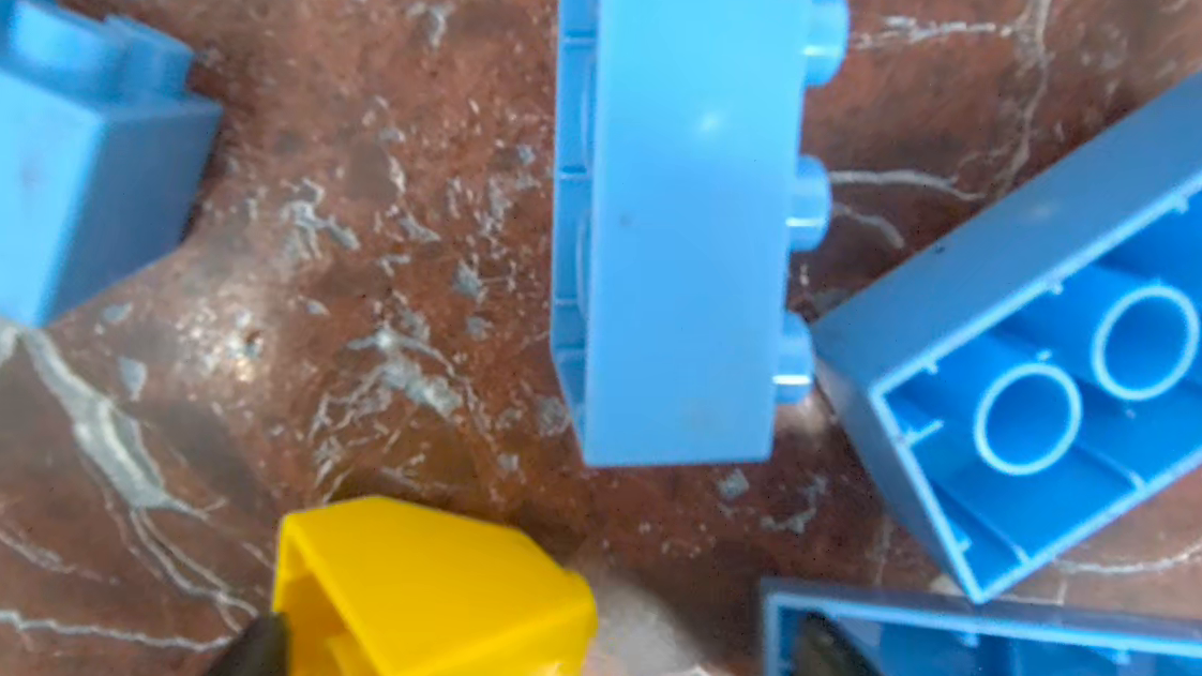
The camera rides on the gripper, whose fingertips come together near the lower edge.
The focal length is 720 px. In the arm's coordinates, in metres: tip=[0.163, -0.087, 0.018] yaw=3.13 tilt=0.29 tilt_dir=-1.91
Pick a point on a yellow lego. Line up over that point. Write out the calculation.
Yellow lego: at (441, 629)
Going straight down, the gripper lands at: (527, 665)
Gap right in the image ≈ -0.011 m
Gap up in the image ≈ 0.011 m
Image right, in the arm's axes = (cos(yaw), sin(yaw)) = (cos(3.13), sin(3.13)) = (-1.000, 0.012)
Image up, in the arm's axes = (-sin(yaw), cos(yaw)) = (-0.012, -1.000)
Move = gap right × image right + gap up × image up = -0.011 × (-1.000, 0.012) + 0.011 × (-0.012, -1.000) = (0.011, -0.011) m
New position = tip + move = (0.163, -0.087) + (0.011, -0.011) = (0.174, -0.098) m
Distance to move = √(0.011² + (-0.011)²) = 0.016 m
Lined up before moving (within 0.02 m)? 0.016 < 0.02, so yes
